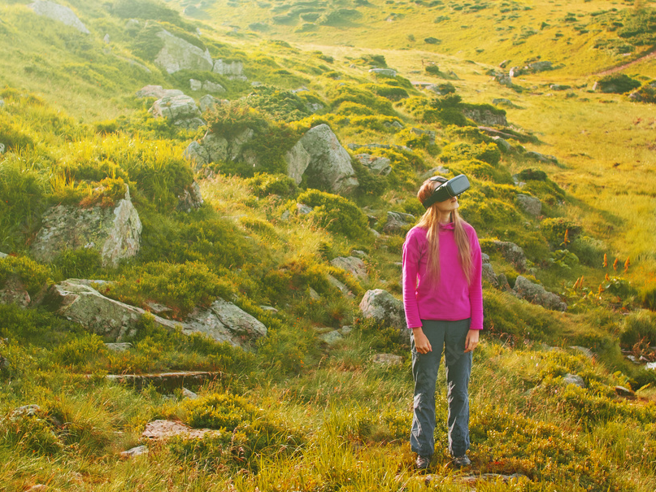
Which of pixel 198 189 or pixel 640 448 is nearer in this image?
pixel 640 448

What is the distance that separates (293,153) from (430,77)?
3801 centimetres

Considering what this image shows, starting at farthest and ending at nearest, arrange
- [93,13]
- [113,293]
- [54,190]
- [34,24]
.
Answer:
1. [93,13]
2. [34,24]
3. [54,190]
4. [113,293]

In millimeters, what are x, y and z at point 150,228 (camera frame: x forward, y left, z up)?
(9056, 3634, 350)

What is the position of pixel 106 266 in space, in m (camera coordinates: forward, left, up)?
(7.65, 3.82, -0.35)

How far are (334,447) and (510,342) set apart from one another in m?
6.90

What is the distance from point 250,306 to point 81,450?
3942mm

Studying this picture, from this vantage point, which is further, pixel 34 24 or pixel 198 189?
pixel 34 24

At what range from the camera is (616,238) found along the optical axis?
1751 centimetres

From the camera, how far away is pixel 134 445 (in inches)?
175

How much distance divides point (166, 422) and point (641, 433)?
682 cm

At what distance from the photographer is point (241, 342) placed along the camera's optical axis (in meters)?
7.16

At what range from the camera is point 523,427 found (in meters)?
5.28

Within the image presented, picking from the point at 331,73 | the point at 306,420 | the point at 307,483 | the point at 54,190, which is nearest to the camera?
the point at 307,483

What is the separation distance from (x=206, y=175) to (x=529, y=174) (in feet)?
56.2

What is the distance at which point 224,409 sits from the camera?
16.8 feet

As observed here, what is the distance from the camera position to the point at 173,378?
5851 millimetres

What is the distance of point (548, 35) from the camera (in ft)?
240

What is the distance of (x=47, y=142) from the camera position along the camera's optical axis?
34.5 ft

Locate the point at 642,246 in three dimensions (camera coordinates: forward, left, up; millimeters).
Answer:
(16229, -12455, -30)

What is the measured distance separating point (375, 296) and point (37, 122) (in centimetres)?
1208

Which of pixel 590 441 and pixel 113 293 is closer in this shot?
pixel 590 441

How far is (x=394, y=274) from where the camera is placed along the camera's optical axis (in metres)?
11.8
